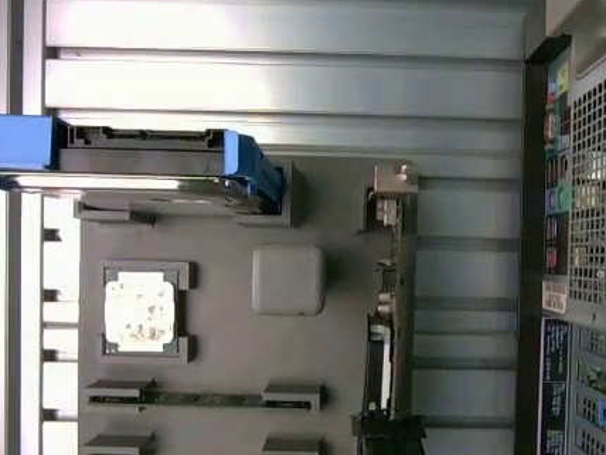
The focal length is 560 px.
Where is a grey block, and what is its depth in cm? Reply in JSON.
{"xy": [289, 277], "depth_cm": 22.4}
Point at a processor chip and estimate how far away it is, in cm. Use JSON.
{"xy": [142, 309], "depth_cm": 34.8}
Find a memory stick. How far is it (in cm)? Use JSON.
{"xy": [197, 400], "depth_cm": 34.8}
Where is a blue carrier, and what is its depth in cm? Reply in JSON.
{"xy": [21, 142], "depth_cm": 20.8}
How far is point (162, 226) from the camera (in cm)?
36.2
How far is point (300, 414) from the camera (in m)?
0.37
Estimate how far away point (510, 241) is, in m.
0.37
